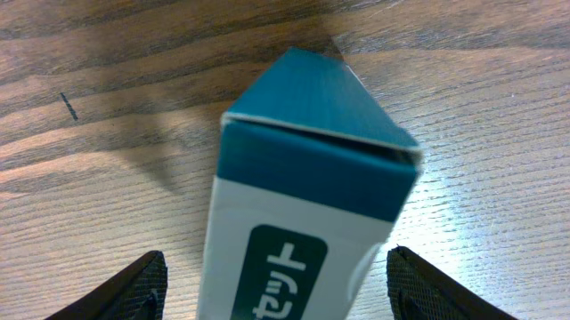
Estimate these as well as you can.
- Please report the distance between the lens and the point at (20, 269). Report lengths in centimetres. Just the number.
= 14.6
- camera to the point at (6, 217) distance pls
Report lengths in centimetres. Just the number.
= 13.1
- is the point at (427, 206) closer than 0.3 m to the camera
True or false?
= true
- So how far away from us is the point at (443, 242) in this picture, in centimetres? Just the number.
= 13.3
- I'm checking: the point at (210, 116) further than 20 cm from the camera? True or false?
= false
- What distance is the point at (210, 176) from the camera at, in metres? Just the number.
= 0.120
